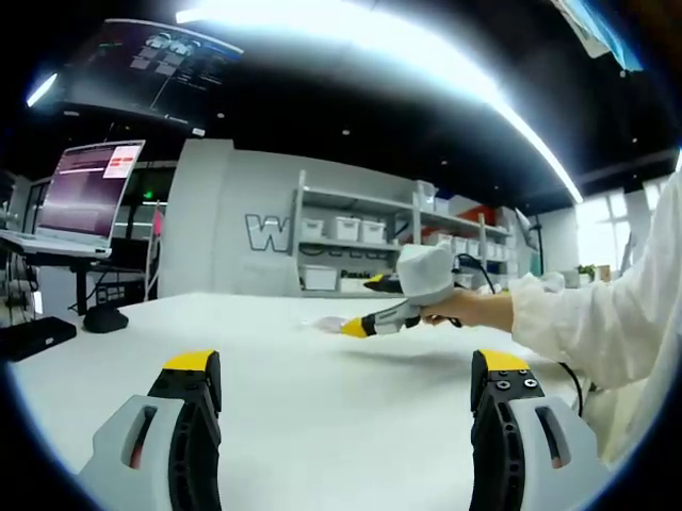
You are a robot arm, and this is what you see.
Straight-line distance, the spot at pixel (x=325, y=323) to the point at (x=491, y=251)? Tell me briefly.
4.27 m or so.
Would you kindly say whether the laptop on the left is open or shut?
It is open.
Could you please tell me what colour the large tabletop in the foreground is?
The tabletop is white.
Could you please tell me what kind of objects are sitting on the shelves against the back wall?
Storage bins
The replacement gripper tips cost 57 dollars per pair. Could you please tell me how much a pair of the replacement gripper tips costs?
57 dollars
